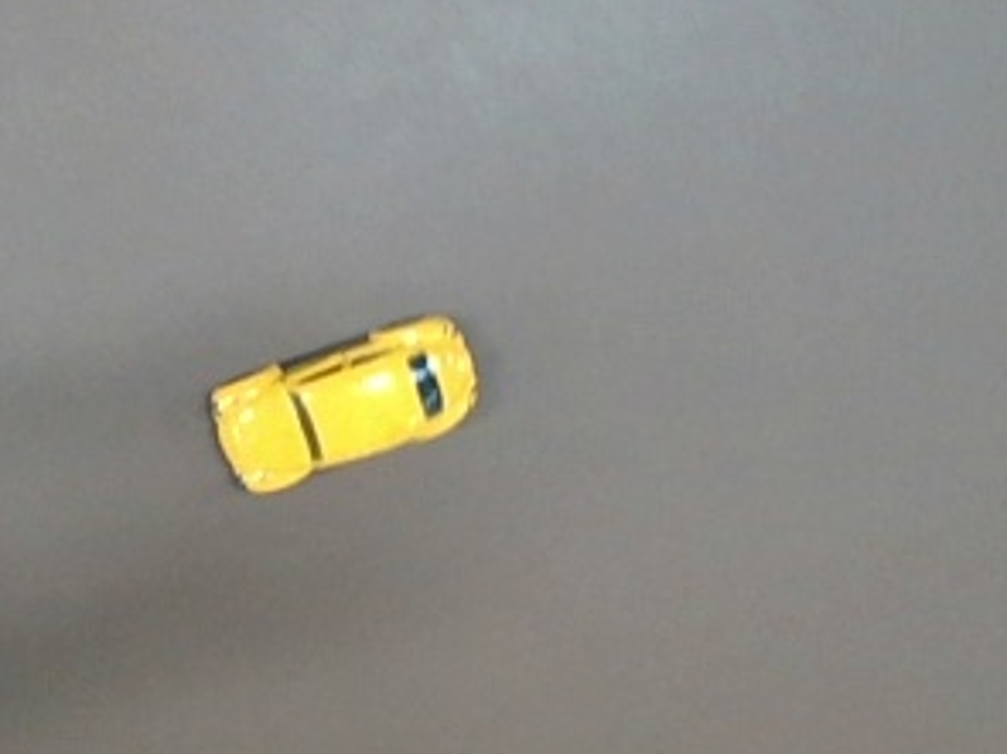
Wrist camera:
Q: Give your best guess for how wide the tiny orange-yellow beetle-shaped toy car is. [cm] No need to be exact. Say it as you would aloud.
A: five centimetres
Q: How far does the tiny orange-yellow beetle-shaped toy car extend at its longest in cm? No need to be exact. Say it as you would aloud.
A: eleven centimetres
